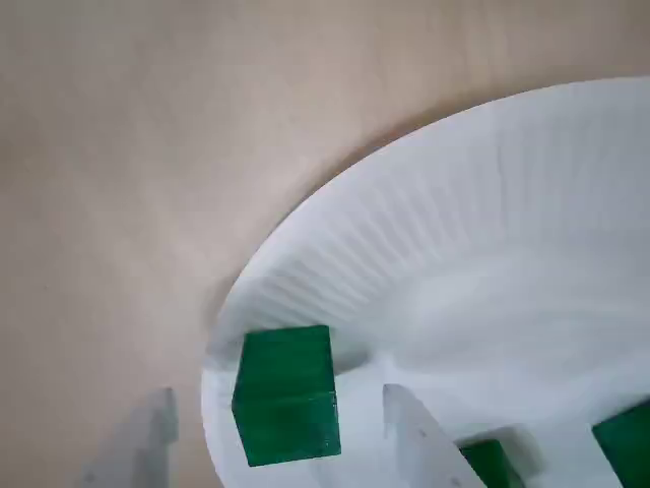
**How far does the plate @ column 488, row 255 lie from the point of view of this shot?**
I'd say 7.6 centimetres.

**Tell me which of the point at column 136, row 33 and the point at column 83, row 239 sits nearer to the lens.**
The nearer one is the point at column 136, row 33.

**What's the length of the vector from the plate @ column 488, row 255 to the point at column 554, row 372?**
I'd say 3.6 centimetres.

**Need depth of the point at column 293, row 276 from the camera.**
I'd say 7.9 centimetres.

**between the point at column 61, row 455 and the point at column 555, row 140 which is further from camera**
I'd go with the point at column 61, row 455.

